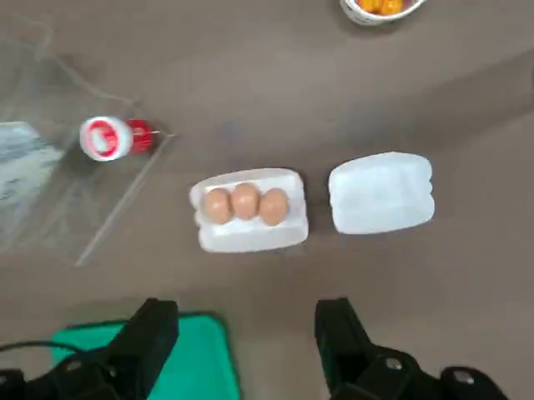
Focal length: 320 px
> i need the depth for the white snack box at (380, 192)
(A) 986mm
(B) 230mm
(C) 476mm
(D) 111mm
C
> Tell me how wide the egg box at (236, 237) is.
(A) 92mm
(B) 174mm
B
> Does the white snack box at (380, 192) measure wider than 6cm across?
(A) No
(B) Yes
B
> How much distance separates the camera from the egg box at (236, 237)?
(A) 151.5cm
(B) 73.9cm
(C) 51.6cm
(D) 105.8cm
C
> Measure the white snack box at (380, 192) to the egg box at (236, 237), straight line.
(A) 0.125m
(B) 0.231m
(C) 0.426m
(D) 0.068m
B
